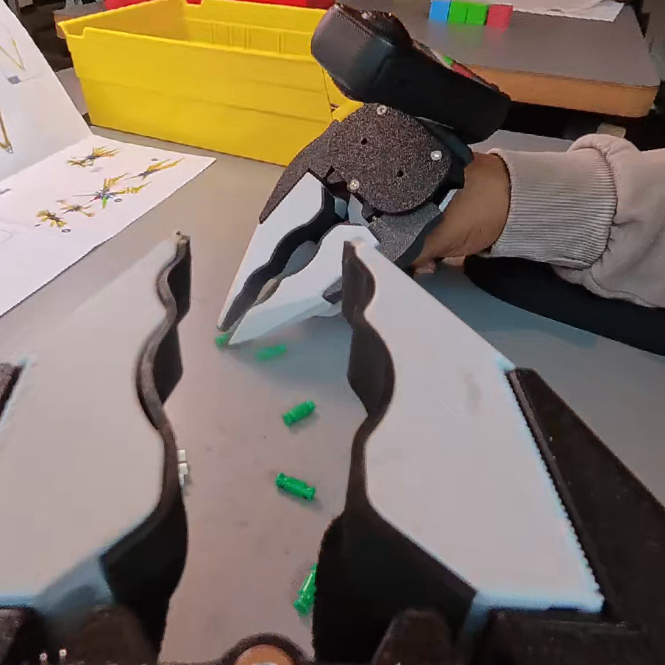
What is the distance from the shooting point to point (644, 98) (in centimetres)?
60.9

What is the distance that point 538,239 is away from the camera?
14.01 inches

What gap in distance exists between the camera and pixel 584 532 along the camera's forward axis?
2.92 inches

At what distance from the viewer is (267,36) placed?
26.62 inches

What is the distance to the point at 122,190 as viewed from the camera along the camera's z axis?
0.49m

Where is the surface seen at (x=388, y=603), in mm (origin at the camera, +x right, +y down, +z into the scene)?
(6, 34, 76)

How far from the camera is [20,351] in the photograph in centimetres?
32.3

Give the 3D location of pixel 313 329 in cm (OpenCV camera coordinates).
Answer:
(-1.4, -0.2, 36.0)

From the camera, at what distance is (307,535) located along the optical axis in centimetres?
25.0

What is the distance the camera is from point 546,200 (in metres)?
0.35

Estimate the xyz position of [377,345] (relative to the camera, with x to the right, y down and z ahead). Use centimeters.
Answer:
(0.7, 0.2, 10.4)

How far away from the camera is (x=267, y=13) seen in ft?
2.18
